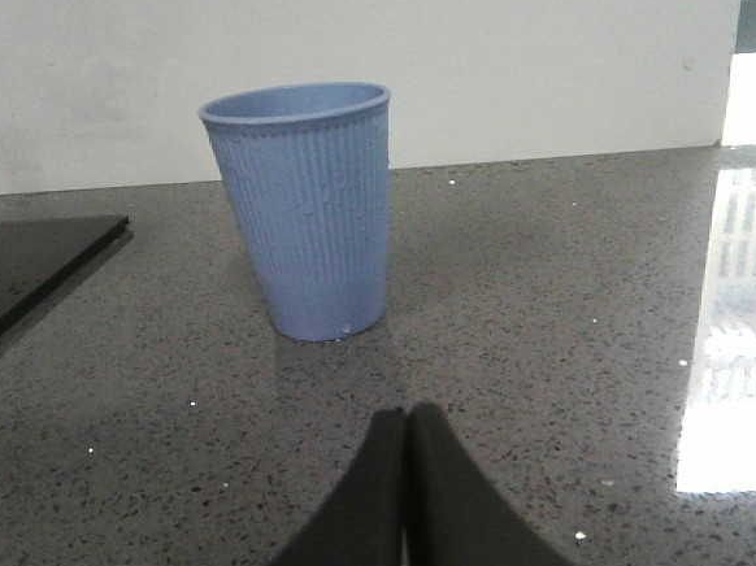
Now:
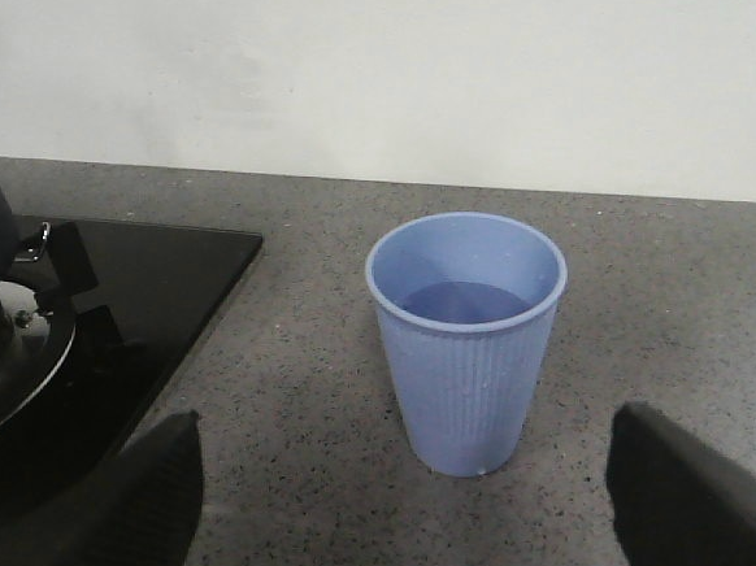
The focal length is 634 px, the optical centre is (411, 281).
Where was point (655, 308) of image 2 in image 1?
[512, 220]
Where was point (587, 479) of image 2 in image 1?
[451, 324]
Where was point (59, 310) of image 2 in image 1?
out of view
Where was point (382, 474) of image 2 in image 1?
[245, 350]
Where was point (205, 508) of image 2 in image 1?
[48, 400]
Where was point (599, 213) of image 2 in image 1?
[460, 173]
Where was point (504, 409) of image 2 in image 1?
[351, 234]
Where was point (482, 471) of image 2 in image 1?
[347, 329]
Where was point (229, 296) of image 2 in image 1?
[90, 263]
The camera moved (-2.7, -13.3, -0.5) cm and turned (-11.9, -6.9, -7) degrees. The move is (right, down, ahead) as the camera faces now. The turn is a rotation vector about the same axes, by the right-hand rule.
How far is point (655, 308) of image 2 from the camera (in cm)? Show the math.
Match in image 1: (512, 220)
Lens distortion: small
With the camera's turn undone = (512, 220) rotated by (11.9, 6.9, 7) degrees = (614, 98)
Disparity in y = 98 - 308 = -210 px
Pixels from centre = 98 - 281 = -183 px
Depth = (focal length * move down - pixels from centre * move ahead) / disparity = (634 * (-13.3) - (-183) * (-0.5)) / (-210) = (-8432.2 - 91.5) / (-210) = -8523.7 / (-210) = 40.6 cm
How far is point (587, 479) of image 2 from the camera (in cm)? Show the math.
Match in image 1: (451, 324)
Lens distortion: small
With the camera's turn undone = (451, 324) rotated by (11.9, 6.9, 7) degrees = (532, 201)
Disparity in y = 201 - 479 = -278 px
Pixels from centre = 201 - 281 = -80 px
Depth = (focal length * move down - pixels from centre * move ahead) / disparity = (634 * (-13.3) - (-80) * (-0.5)) / (-278) = (-8432.2 - 40) / (-278) = -8472.2 / (-278) = 30.5 cm
